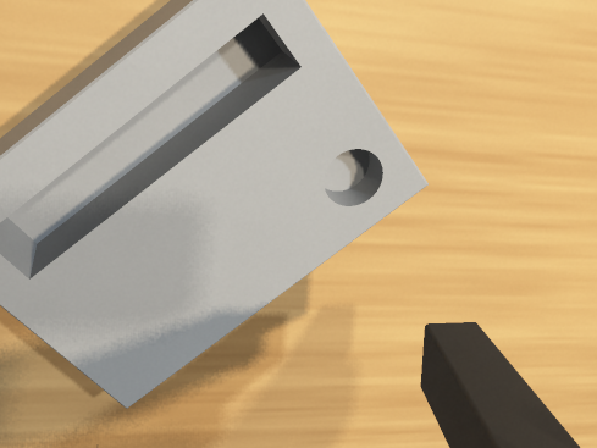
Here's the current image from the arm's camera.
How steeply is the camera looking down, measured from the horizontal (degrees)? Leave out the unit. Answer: 58
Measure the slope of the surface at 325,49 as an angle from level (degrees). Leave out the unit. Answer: 1
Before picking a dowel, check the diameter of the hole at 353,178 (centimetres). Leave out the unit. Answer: 1.3
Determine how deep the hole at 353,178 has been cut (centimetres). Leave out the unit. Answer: 0.8
